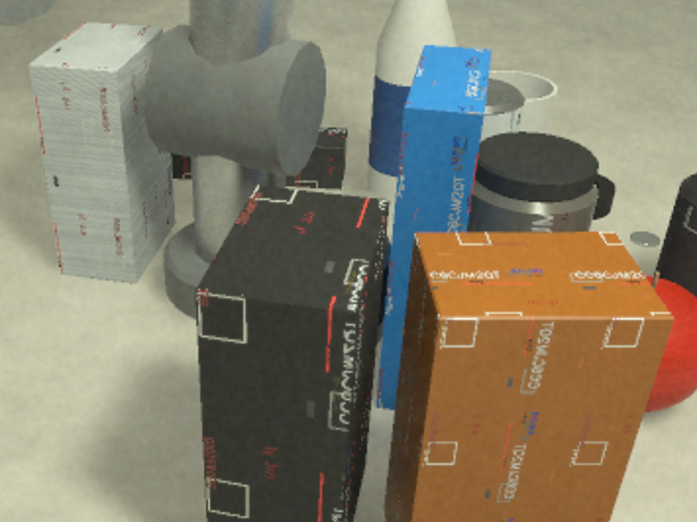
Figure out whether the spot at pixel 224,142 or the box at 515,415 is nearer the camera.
The box at 515,415.

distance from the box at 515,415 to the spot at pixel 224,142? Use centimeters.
Around 26.9 cm.

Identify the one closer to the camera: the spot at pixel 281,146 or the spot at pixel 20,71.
The spot at pixel 281,146.

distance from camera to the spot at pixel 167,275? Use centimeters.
Around 60.5 cm.

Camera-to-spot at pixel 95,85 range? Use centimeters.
Around 56.1 cm.

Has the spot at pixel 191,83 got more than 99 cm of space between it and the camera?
No.

